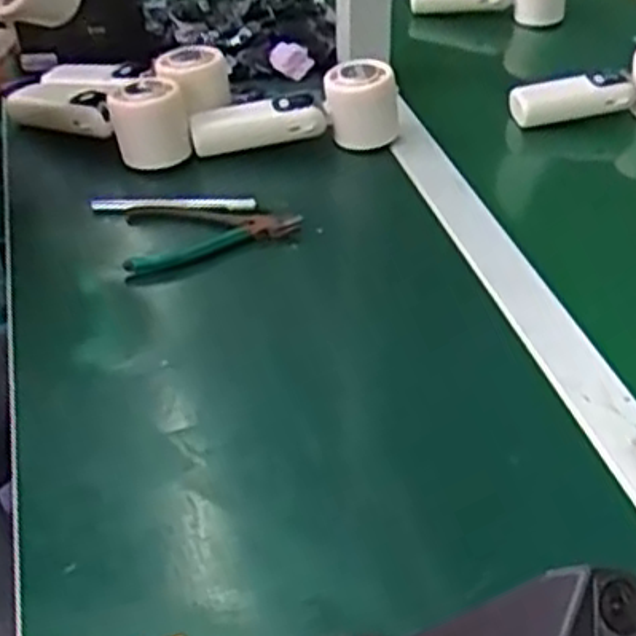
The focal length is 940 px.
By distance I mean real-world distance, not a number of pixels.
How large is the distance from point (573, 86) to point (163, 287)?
401 millimetres

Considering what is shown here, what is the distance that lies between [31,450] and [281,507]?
0.14 m

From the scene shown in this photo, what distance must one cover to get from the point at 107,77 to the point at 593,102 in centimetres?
41.5

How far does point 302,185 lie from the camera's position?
79.2 centimetres

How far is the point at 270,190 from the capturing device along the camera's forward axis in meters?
0.79

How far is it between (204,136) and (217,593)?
0.42 m

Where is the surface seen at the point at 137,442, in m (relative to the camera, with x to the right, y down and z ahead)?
(-0.096, 0.067, 0.517)

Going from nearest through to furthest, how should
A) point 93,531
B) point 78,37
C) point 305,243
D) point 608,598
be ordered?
point 608,598, point 93,531, point 305,243, point 78,37

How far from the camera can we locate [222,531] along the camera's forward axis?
46.4 centimetres

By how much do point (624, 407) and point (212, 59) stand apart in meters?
0.44

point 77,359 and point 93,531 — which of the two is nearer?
point 93,531

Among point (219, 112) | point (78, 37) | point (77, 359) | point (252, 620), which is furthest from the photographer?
point (78, 37)

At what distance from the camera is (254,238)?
67.2 cm

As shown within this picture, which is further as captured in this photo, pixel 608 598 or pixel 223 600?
pixel 223 600

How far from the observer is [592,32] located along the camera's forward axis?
3.627 feet

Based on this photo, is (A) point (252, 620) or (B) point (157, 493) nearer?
(A) point (252, 620)

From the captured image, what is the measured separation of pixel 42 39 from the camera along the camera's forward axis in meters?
0.85

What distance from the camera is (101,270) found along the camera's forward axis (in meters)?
0.64

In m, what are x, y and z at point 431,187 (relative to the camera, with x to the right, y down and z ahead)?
(0.090, -0.103, 0.748)

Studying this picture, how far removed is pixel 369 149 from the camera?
0.79 m

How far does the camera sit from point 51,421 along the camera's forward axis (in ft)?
1.75

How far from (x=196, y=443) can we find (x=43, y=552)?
0.311 ft

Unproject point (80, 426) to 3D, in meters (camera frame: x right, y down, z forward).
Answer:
(-0.129, 0.060, 0.529)
